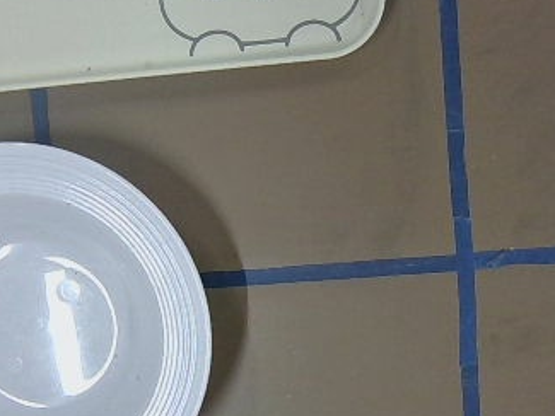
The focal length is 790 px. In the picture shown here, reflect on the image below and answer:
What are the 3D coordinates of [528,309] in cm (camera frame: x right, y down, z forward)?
(14.8, 6.0, 45.7)

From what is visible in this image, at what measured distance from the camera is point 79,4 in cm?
47.6

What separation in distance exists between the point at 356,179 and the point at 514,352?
139 millimetres

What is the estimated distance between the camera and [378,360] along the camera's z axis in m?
0.469

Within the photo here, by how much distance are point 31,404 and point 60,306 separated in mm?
65

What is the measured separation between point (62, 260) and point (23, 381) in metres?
0.080

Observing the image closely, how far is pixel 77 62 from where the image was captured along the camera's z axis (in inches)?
18.83

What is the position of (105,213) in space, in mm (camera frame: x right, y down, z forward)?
(-97, 4, 455)

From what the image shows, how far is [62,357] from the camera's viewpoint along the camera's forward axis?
1.600 feet

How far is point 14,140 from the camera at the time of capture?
1.605ft

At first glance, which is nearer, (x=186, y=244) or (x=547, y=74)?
(x=547, y=74)

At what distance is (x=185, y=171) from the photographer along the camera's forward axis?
0.478m

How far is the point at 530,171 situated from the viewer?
17.84 inches

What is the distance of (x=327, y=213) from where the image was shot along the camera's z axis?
469mm

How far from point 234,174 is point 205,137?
2.8 cm

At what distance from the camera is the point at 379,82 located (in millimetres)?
461

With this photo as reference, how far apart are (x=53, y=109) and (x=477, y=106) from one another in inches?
9.79

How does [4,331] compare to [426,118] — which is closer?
[426,118]

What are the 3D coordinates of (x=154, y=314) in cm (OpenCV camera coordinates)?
(-7.1, 6.2, 46.1)

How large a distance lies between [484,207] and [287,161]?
0.386 feet

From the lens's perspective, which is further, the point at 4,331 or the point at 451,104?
the point at 4,331
